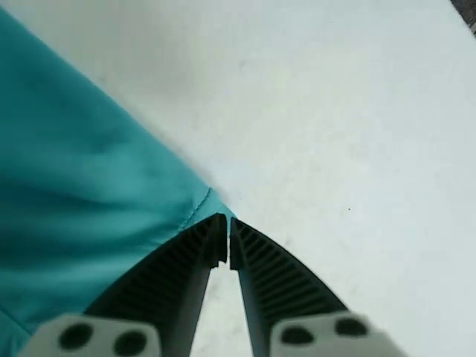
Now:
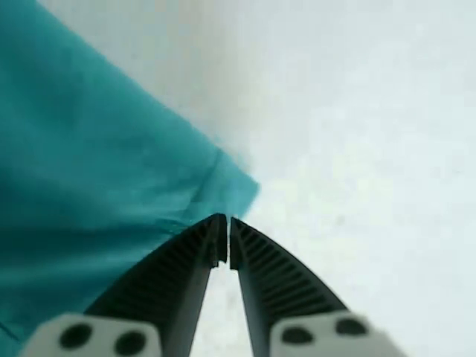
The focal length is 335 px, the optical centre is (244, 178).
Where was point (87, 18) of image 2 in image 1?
[111, 81]
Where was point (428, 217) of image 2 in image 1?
[352, 245]
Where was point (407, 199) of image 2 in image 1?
[337, 230]
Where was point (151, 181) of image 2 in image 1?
[146, 204]
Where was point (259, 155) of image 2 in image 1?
[230, 190]
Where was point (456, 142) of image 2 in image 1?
[371, 189]
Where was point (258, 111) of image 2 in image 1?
[231, 156]
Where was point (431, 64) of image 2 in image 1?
[352, 133]
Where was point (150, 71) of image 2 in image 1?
[153, 121]
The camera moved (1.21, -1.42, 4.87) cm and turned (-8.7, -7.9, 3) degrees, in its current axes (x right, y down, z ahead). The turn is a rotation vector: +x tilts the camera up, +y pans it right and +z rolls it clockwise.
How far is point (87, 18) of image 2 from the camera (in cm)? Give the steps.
Same point in image 1: (111, 81)
Lens distortion: small
With the camera's turn undone = (111, 81) rotated by (8.7, 7.9, -3) degrees = (150, 35)
Parallax in x = 150 - 87 = 63 px
Pixels from centre = 150 - 244 = -94 px
Depth = (focal length * move right - pixels from centre * move ahead) / parallax = (335 * 1.21 - (-94) * 4.87) / 63 = (405.35 - (-457.78)) / 63 = 863.13 / 63 = 13.7 cm
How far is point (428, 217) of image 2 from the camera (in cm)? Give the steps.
Same point in image 1: (352, 245)
Lens distortion: small
With the camera's turn undone = (352, 245) rotated by (8.7, 7.9, -3) degrees = (405, 188)
Parallax in y = 188 - 217 = -29 px
Pixels from centre = 188 - 178 = 10 px
Depth = (focal length * move down - pixels from centre * move ahead) / parallax = (335 * (-1.42) - 10 * 4.87) / (-29) = (-475.7 - 48.7) / (-29) = -524.4 / (-29) = 18.1 cm
